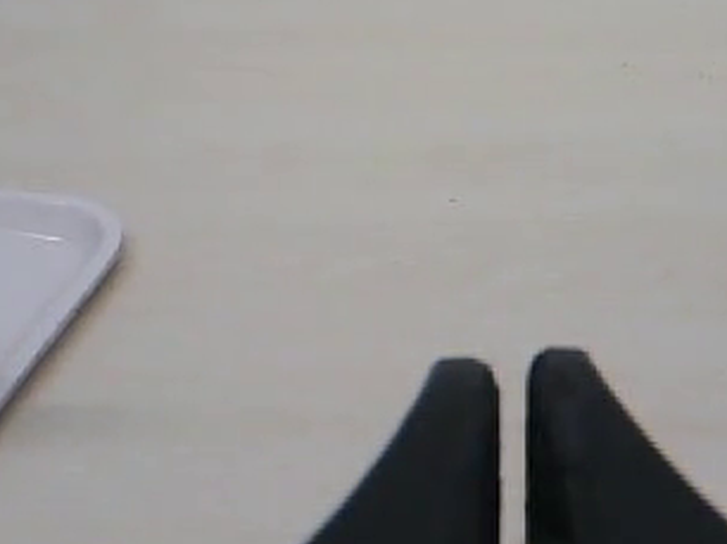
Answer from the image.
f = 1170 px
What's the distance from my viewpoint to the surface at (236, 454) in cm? Its depth is about 36.7 cm.
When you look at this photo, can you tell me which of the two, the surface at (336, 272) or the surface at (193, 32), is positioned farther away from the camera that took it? The surface at (193, 32) lies farther out.
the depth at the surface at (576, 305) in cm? The surface at (576, 305) sits about 41.0 cm away.
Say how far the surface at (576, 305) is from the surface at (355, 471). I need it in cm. About 10.4 cm apart.
